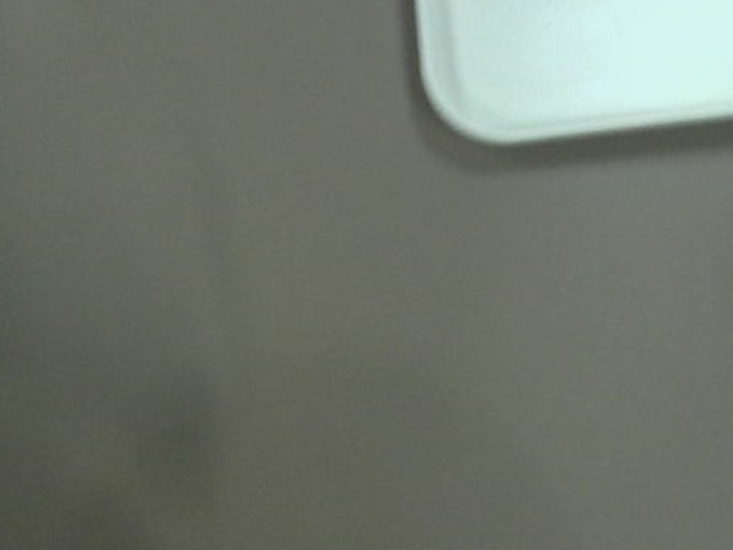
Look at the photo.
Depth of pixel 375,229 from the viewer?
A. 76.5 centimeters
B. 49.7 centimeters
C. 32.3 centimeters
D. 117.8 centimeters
C
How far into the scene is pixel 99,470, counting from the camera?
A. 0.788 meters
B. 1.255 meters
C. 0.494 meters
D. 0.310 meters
D
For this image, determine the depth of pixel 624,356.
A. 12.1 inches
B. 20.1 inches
A
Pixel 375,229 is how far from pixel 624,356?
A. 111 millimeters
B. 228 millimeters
A
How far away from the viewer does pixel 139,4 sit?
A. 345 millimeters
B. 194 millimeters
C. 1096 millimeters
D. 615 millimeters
A
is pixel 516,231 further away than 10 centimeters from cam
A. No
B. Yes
B
